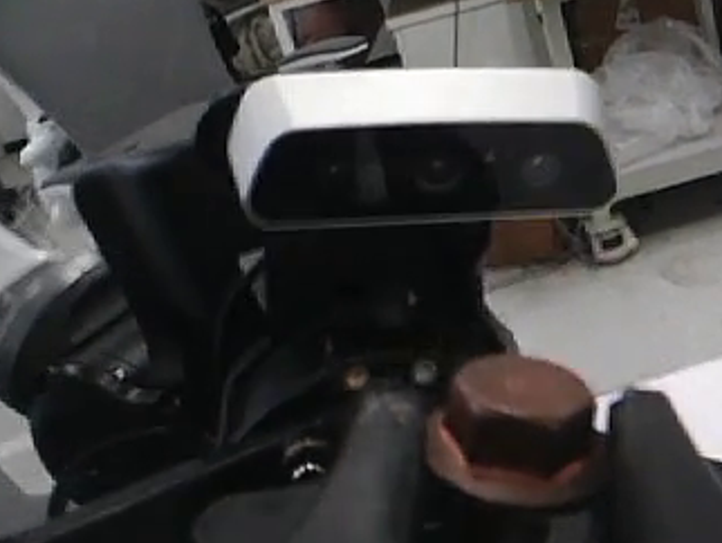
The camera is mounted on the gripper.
From this vantage point, how far off is pixel x=660, y=313?
2.28 meters

How much distance separates the camera from pixel x=52, y=45?
2.19 meters

From where the camera stands, is pixel x=467, y=25 or pixel x=696, y=476 closer?
pixel x=696, y=476

I'd like the distance from the camera to pixel x=454, y=348.
0.22 meters

Need depth of pixel x=543, y=30 from the camera.
2.32 meters

